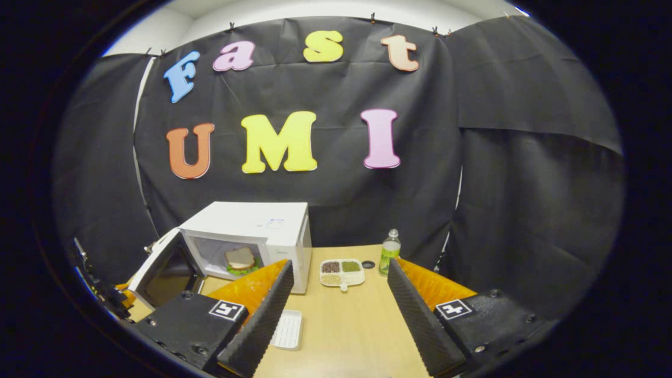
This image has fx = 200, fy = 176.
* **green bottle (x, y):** <390, 251>
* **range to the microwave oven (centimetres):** 48.0
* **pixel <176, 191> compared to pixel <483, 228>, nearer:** pixel <483, 228>
